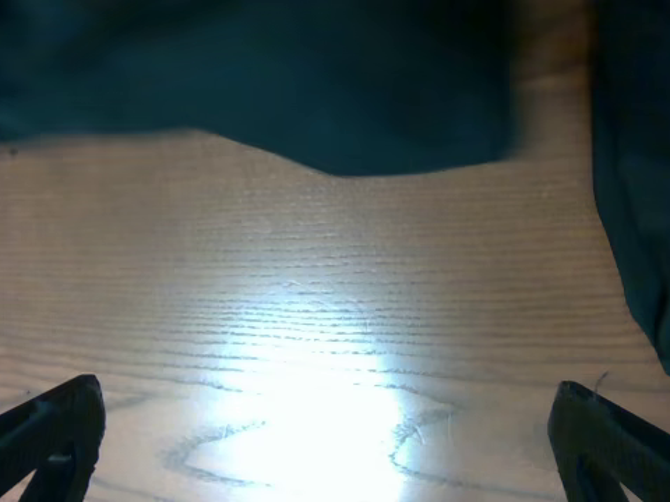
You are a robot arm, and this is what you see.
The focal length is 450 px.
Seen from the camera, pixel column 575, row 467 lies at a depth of 87 mm.
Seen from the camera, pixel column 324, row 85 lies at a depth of 240 mm.
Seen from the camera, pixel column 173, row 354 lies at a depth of 287 mm.
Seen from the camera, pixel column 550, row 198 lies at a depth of 240 mm.
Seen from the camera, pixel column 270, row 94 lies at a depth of 246 mm.
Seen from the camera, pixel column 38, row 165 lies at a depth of 280 mm.
